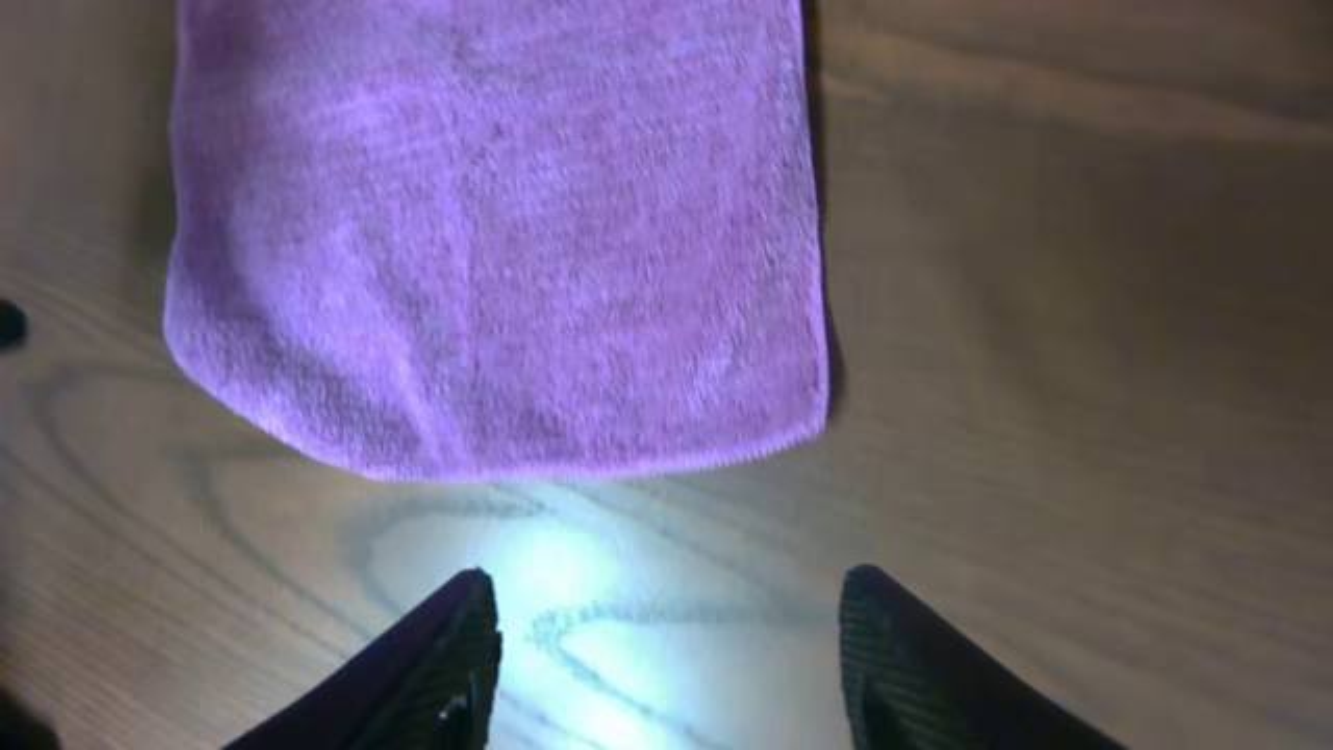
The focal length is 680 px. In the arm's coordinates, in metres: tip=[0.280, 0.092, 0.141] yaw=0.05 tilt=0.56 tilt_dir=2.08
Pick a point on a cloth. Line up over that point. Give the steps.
Cloth: at (492, 280)
Spot straight below the gripper: (776, 496)
Gap right in the picture ~ -0.115 m
Gap up in the picture ~ 0.084 m
Picture right, in the arm's axes = (cos(yaw), sin(yaw)) = (cos(0.05), sin(0.05)) = (0.999, 0.050)
Picture up, in the arm's axes = (-sin(yaw), cos(yaw)) = (-0.050, 0.999)
Move = gap right * picture right + gap up * picture up = -0.115 * (0.999, 0.050) + 0.084 * (-0.050, 0.999) = (-0.119, 0.078) m
New position = tip + move = (0.280, 0.092) + (-0.119, 0.078) = (0.161, 0.170) m
Length of the move = sqrt((-0.119)**2 + 0.078**2) = 0.142 m
Lined up before the move (within 0.02 m)? 0.142 >= 0.02, so no
